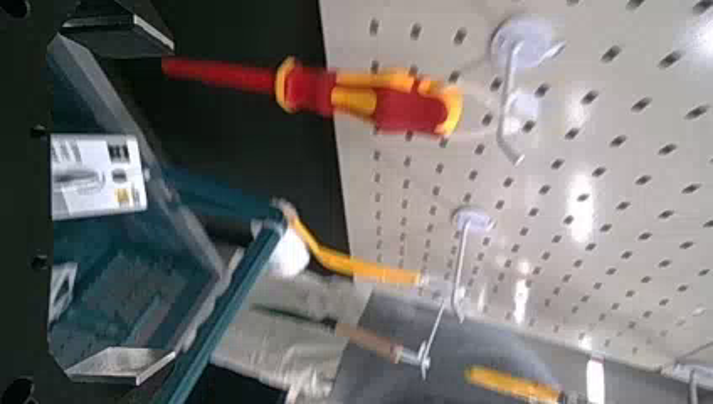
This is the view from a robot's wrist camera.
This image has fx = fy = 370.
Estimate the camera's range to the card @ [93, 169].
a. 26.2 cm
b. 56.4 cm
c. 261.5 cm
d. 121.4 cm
a.
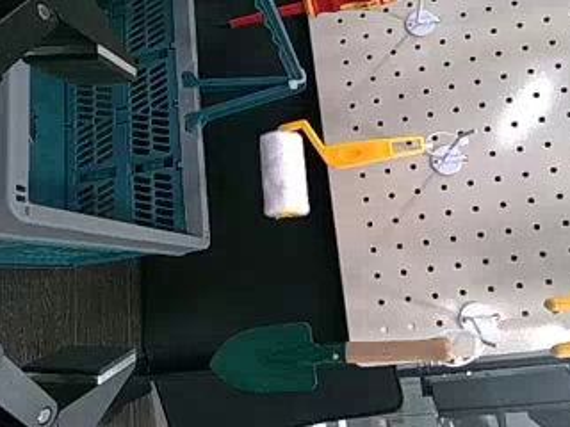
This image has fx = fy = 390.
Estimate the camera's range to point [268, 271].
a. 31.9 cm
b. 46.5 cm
b.
